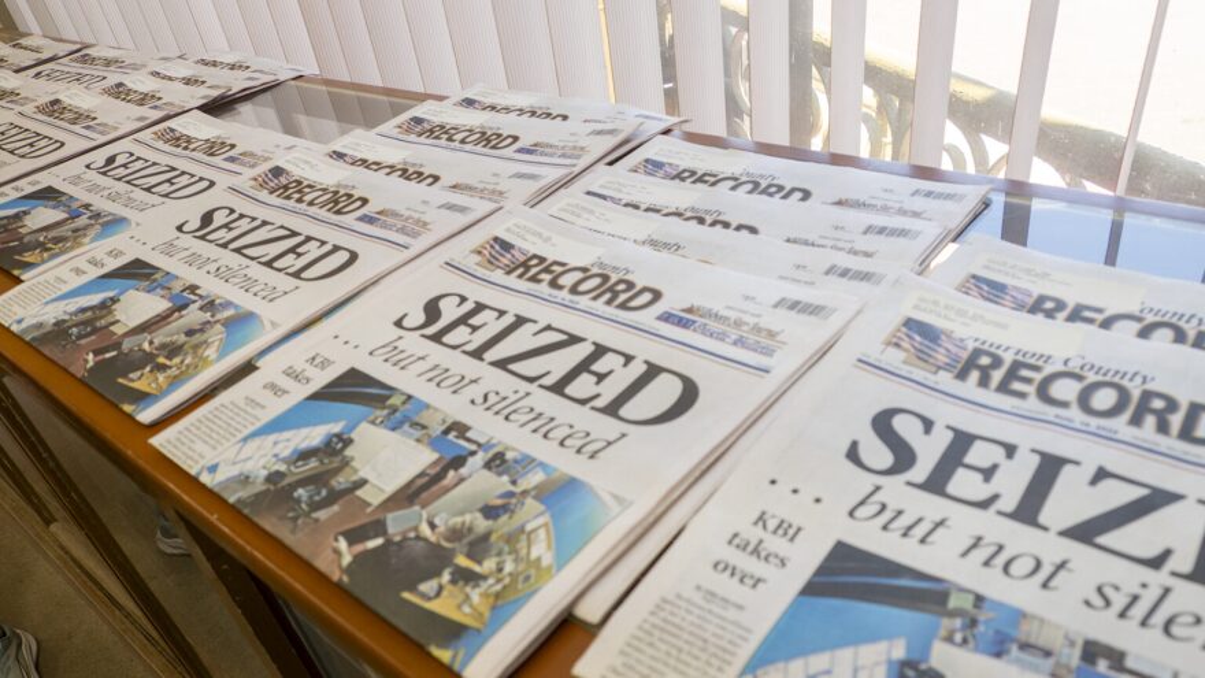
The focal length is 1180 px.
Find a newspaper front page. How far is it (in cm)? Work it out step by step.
Position in the image: (766, 217)
Edge pixels: (549, 197), (941, 244)
Span in pixels = √((941 - 549)² + (244 - 197)²) = 395 px
Physical span ≈ 29.0 cm
Depth = focal length · physical span / span in pixels = 1180 · 29.0 / 395 = 86.6 cm
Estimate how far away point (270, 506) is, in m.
0.68
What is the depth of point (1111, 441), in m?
0.64
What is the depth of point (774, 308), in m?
0.76
